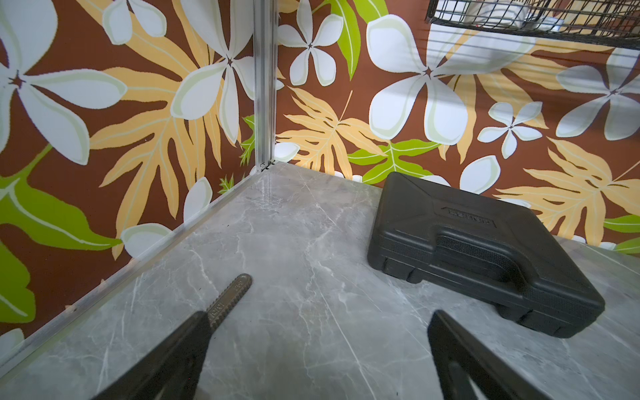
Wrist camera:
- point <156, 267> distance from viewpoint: 10 in
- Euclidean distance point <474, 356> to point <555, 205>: 22 in
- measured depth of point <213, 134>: 16 in
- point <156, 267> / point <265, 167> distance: 13 in
